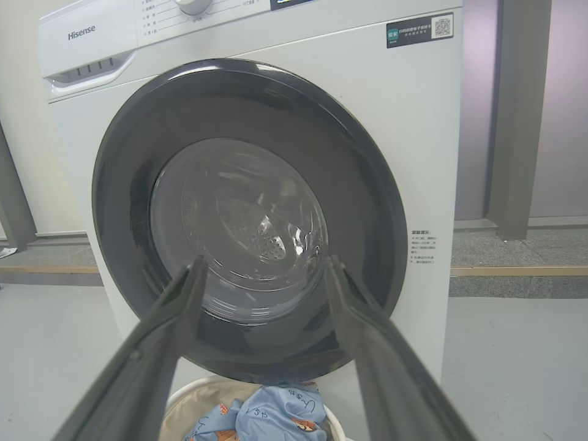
Need depth of the point at (278, 395) from the camera. Give it in cm.
=> 46.4
how far away is the point at (439, 140) from the camera in this shot
Give it in cm.
=> 36.4
How far into the scene is the point at (279, 418), counting from the camera, in cm?
=> 44.6
